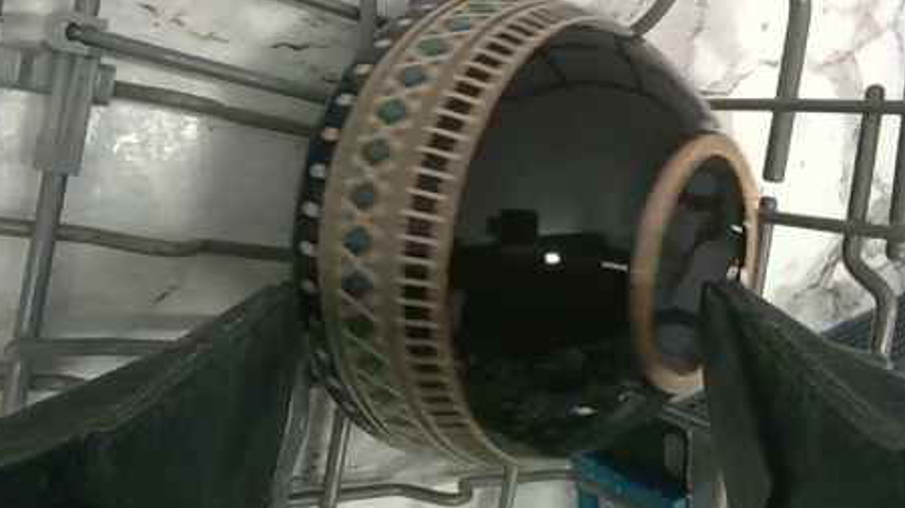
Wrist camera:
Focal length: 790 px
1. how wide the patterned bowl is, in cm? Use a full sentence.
The estimated width of the patterned bowl is 7.4 cm.
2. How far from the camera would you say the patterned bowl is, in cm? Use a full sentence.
The distance from the camera to the patterned bowl is 12.7 cm.
